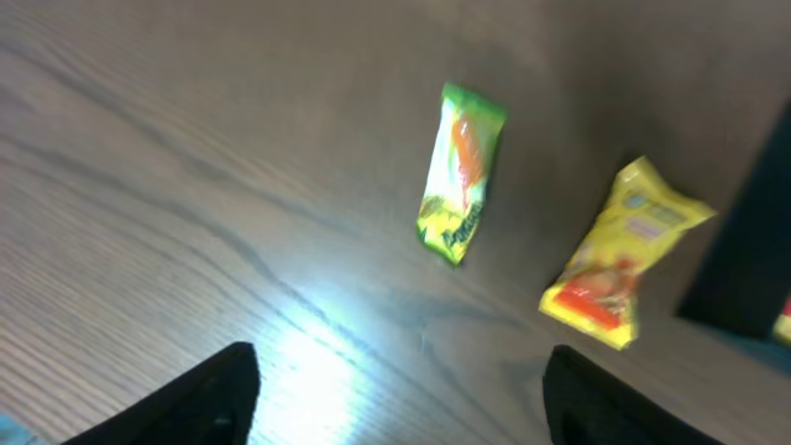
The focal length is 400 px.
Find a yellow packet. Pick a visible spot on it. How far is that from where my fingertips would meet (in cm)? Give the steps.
Where the fingertips would meet: at (394, 364), depth ≈ 9.5 cm
Yellow packet: at (647, 216), depth ≈ 27.1 cm
Ahead = object depth - fingertip depth = 27.1 - 9.5 = 17.6 cm
Right of the fingertips ≈ 17.0 cm
Down from the fingertips ≈ -3.8 cm
Straight-line distance = √(ahead² + right² + down²) = √(17.6² + 17.0² + (-3.8)²) = 24.8 cm
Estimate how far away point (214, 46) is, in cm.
33.5
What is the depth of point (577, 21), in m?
0.316
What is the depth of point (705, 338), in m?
0.292
